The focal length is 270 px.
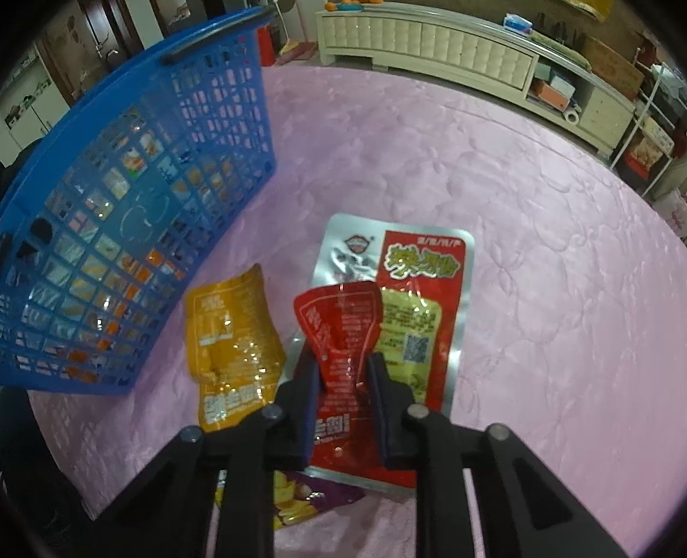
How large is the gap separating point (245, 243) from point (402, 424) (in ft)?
0.460

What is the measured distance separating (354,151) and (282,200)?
6.9 centimetres

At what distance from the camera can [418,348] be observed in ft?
0.392

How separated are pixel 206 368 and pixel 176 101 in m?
0.126

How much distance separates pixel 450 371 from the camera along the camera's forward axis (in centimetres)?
11.4

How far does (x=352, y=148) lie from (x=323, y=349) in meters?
0.159

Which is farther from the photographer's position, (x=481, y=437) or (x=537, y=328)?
(x=537, y=328)

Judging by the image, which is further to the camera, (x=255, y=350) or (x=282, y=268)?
(x=282, y=268)

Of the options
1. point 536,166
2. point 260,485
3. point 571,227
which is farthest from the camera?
point 536,166

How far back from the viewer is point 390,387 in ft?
0.281

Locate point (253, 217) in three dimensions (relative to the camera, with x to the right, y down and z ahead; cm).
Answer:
(-6.1, -4.2, 17.3)

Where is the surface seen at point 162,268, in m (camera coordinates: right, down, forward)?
(-0.095, -0.007, 0.119)

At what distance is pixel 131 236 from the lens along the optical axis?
0.090 meters

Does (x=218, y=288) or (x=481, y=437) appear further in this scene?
(x=218, y=288)

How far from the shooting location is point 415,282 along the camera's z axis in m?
0.134

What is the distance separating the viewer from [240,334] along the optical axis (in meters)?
0.129

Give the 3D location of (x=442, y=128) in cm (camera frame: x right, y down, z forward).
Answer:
(8.6, -13.2, 20.1)

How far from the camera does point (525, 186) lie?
170mm

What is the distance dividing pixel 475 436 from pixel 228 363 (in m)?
0.113

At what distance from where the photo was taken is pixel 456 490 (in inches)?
1.60

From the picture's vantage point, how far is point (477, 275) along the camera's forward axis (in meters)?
0.143

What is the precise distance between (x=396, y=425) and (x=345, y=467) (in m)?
0.049

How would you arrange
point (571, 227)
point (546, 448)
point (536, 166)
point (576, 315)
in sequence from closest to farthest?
1. point (546, 448)
2. point (576, 315)
3. point (571, 227)
4. point (536, 166)
